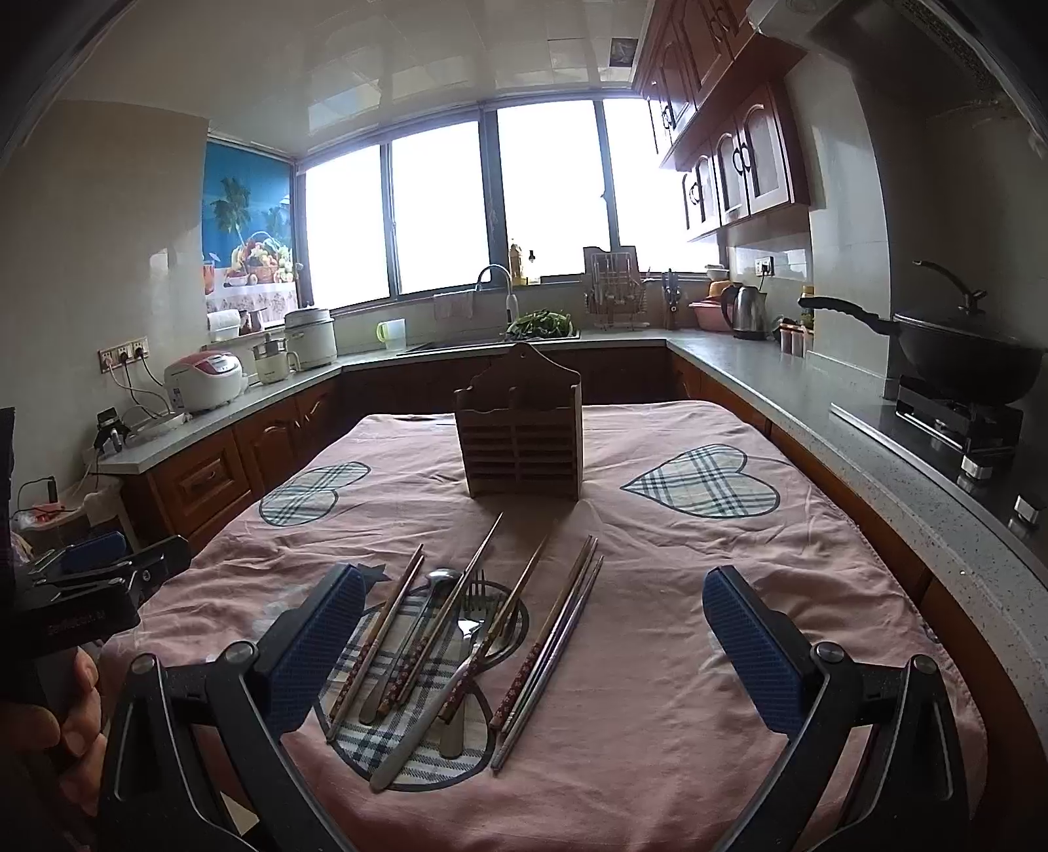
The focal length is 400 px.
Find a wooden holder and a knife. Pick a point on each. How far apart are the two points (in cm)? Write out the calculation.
Wooden holder: pixel (521, 436), depth ~ 47.2 cm
Knife: pixel (406, 745), depth ~ 19.5 cm
Difference in the image plane ~ 21.2 cm
Depth difference = 47.2 - 19.5 = 27.7 cm
Distance = sqrt(difference in the image plane**2 + depth difference**2) = sqrt(21.2**2 + 27.7**2) = 34.9 cm
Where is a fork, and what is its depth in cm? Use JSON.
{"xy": [473, 607], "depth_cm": 32.1}
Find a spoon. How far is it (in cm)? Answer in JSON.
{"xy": [441, 580], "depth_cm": 35.2}
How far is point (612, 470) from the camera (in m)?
0.550
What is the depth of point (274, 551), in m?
0.402
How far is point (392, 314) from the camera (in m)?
2.117
